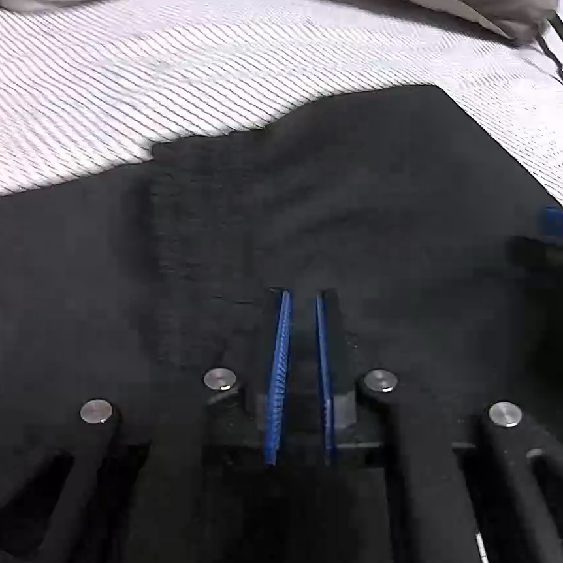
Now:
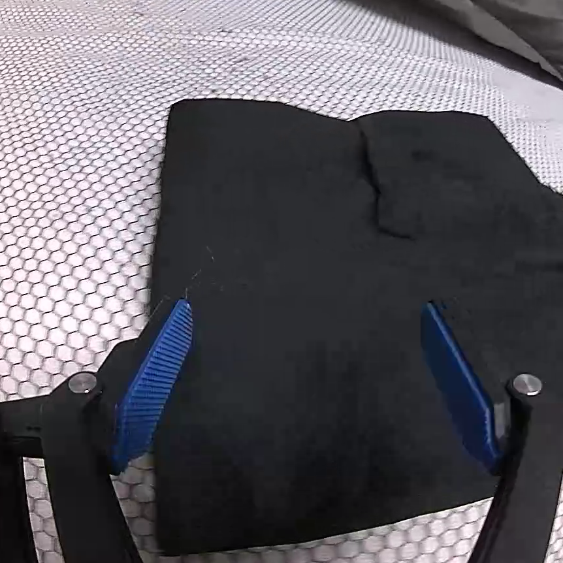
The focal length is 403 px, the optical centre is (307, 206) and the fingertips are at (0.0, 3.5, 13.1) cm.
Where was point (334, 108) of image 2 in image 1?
[266, 100]
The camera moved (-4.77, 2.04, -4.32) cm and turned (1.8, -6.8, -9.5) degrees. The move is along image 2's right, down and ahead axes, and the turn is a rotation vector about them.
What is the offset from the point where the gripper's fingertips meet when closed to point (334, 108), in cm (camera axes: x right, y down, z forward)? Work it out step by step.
Match in image 1: (266, 100)
Lens distortion: small
Without the rotation = (266, 100) rotated by (-1.8, 6.8, 9.5) degrees = (331, 112)
Disparity in y = 112 − 108 = 4 px, too small to triangulate
Estimated depth ≈ 35.6 cm
Right of the camera ≈ 2.4 cm
Down from the camera ≈ -8.9 cm
Offset = (right, down, depth) − fingertips = (2.4, -8.9, 35.6) − (0.0, 3.5, 13.1) = (2.4, -12.4, 22.5) cm
Would closing now pinch that exact spot? no
